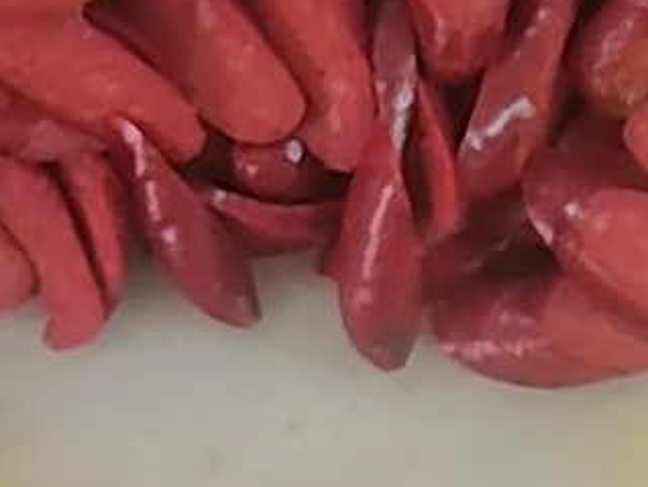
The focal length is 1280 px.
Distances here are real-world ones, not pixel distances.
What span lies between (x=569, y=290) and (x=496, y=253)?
31mm

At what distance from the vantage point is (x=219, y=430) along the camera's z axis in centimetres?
41.4

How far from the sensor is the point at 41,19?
1.299 ft

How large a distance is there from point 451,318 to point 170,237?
0.319 feet

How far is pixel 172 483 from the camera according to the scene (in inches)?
16.07

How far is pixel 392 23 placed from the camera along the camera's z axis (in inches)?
16.02

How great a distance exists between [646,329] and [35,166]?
0.204 meters

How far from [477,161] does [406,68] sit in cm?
3.7

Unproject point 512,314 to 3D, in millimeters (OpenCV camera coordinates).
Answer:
(61, 23, 414)

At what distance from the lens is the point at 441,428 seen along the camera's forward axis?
41.3 cm

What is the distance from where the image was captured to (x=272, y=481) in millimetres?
407

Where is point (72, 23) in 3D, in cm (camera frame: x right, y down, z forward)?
(-7.7, -6.8, 39.8)

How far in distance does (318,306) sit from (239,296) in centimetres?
2.7

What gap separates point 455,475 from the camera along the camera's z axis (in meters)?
0.404

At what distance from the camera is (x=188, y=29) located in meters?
0.411

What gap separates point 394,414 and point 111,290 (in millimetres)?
101

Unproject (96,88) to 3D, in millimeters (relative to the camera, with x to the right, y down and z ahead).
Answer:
(-71, -49, 405)

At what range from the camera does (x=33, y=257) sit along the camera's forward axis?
0.433 metres
